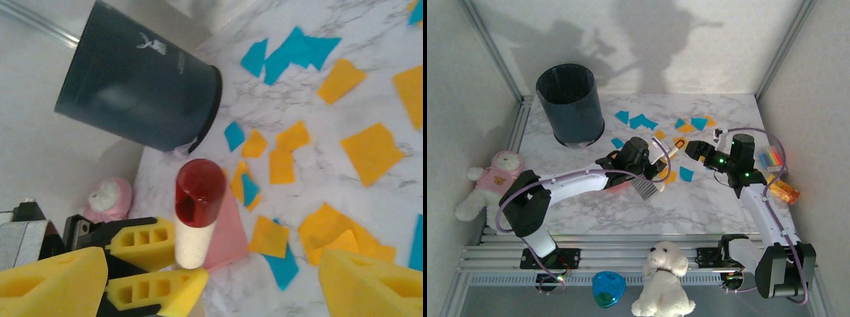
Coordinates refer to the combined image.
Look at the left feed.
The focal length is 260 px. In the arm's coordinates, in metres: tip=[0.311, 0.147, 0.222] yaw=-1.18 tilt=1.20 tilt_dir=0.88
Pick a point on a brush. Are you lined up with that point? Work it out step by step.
Brush: at (199, 192)
Spot straight below the gripper: (416, 292)
Offset right in the image ≈ -0.008 m
Offset up in the image ≈ 0.029 m
Image right, in the arm's axes = (cos(yaw), sin(yaw)) = (cos(-1.18), sin(-1.18)) = (0.381, -0.925)
Image up, in the arm's axes = (-sin(yaw), cos(yaw)) = (0.925, 0.381)
Move = offset right × image right + offset up × image up = -0.008 × (0.381, -0.925) + 0.029 × (0.925, 0.381) = (0.024, 0.018) m
Goal = tip + move = (0.311, 0.147) + (0.024, 0.018) = (0.335, 0.165) m
Distance to move = √(0.024² + 0.018²) = 0.030 m
Lined up (within 0.02 m)? 0.030 ≥ 0.02, so no
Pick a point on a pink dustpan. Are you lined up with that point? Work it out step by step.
Pink dustpan: at (228, 241)
Spot straight below the gripper: (416, 292)
Offset right in the image ≈ -0.218 m
Offset up in the image ≈ 0.079 m
Image right, in the arm's axes = (cos(yaw), sin(yaw)) = (cos(-1.18), sin(-1.18)) = (0.381, -0.925)
Image up, in the arm's axes = (-sin(yaw), cos(yaw)) = (0.925, 0.381)
Move = offset right × image right + offset up × image up = -0.218 × (0.381, -0.925) + 0.079 × (0.925, 0.381) = (-0.010, 0.232) m
Goal = tip + move = (0.311, 0.147) + (-0.010, 0.232) = (0.301, 0.379) m
Distance to move = √((-0.010)² + 0.232²) = 0.232 m
Lined up (within 0.02 m)? 0.232 ≥ 0.02, so no
